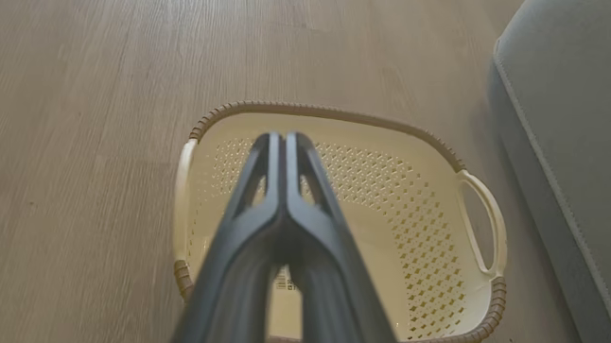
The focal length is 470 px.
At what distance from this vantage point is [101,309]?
0.476 metres

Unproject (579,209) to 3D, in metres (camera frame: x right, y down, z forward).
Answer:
(0.313, 0.043, 0.546)

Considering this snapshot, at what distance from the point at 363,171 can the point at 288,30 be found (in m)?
0.330

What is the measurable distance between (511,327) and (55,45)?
0.702m

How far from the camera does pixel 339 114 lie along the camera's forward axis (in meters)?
0.494

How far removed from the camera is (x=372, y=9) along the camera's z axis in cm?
87.3

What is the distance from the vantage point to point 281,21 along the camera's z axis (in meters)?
0.780

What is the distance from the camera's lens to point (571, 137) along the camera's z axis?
55.9cm

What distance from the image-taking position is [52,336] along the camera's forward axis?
0.452 metres

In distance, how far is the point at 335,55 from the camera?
0.772 metres

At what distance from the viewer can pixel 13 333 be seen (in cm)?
44.5

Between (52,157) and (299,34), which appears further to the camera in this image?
(299,34)

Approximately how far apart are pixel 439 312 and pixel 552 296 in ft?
0.786

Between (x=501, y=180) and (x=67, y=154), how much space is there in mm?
613

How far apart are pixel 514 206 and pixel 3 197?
2.196 ft

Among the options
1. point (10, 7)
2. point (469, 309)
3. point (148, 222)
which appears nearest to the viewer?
point (469, 309)

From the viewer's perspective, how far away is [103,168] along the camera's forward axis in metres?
0.551

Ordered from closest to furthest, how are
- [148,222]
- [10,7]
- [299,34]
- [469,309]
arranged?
[469,309], [148,222], [10,7], [299,34]

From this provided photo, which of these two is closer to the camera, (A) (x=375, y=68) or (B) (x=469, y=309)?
(B) (x=469, y=309)

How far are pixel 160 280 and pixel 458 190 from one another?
326mm

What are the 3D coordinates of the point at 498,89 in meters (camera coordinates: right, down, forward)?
(0.296, -0.125, 0.704)

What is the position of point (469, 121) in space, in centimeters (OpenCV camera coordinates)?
(27.8, -8.5, 78.9)

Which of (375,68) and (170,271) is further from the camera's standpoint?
(375,68)
